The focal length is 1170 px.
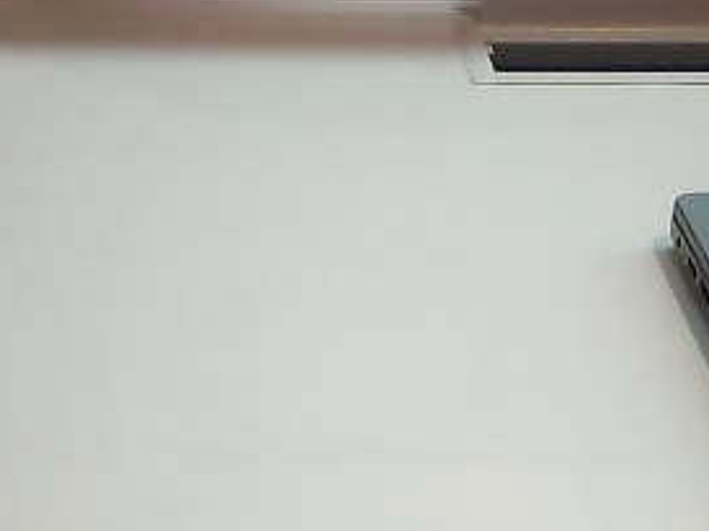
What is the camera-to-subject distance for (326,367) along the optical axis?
1.316ft

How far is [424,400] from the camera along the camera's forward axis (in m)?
0.384

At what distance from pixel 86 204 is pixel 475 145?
7.40 inches

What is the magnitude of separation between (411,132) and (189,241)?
0.151 m

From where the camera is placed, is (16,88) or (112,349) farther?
(16,88)

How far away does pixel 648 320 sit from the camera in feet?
1.402

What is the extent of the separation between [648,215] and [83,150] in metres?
0.264

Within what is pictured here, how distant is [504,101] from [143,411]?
0.315 m

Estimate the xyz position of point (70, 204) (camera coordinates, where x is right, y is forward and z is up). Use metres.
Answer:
(-0.123, 0.513, 0.026)

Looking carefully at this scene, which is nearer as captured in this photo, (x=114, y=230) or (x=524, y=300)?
(x=524, y=300)

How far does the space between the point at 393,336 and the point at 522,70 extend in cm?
29.6

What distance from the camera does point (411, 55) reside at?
69.1cm

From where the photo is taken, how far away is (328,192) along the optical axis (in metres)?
0.524

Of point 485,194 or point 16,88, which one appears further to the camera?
point 16,88

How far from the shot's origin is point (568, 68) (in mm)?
669

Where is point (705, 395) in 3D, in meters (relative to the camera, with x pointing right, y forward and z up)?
(0.117, 0.387, -0.043)

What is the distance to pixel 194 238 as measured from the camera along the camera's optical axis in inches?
19.13

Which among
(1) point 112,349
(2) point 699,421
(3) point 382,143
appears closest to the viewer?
(2) point 699,421

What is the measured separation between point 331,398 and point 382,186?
0.546 feet

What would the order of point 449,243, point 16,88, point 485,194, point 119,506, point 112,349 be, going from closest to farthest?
point 119,506
point 112,349
point 449,243
point 485,194
point 16,88

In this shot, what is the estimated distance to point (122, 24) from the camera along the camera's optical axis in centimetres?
74.0

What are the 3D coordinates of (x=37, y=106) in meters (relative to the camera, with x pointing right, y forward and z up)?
(-0.163, 0.613, 0.081)

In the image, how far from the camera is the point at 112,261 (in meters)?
0.468
